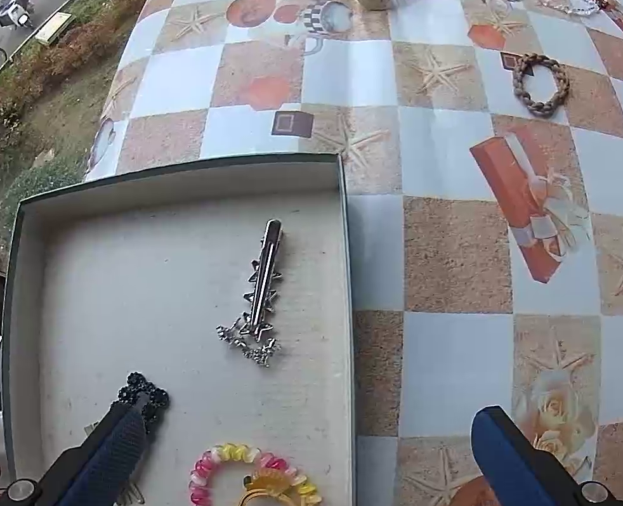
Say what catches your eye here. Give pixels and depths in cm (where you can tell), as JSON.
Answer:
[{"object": "pink-yellow coil band", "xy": [207, 486]}, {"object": "silver star clip", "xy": [260, 292], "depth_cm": 20.4}, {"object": "black beaded clip", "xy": [146, 397], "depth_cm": 19.8}, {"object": "shallow grey box", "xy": [183, 172], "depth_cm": 20.9}]

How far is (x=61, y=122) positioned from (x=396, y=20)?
1694 mm

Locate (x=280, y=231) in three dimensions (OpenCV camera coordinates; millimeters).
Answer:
(-17, -12, 213)

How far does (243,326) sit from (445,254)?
0.119m

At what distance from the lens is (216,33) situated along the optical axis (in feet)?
0.919

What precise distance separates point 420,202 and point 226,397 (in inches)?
6.14

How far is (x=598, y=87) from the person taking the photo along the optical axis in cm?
23.7

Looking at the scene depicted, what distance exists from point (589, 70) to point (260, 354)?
0.340 m

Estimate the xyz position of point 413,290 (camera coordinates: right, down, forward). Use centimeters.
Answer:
(5.6, 2.0, 20.9)

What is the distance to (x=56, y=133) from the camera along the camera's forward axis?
1.404 m

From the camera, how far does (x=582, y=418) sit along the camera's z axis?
17.6 cm

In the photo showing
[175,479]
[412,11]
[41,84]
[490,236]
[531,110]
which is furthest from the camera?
[41,84]

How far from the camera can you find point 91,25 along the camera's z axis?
1.594 m

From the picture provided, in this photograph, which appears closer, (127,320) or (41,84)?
(127,320)

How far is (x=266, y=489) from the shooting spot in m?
0.171

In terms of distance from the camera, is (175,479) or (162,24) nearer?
(175,479)

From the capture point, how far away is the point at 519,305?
200mm

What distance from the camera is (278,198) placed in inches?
8.97
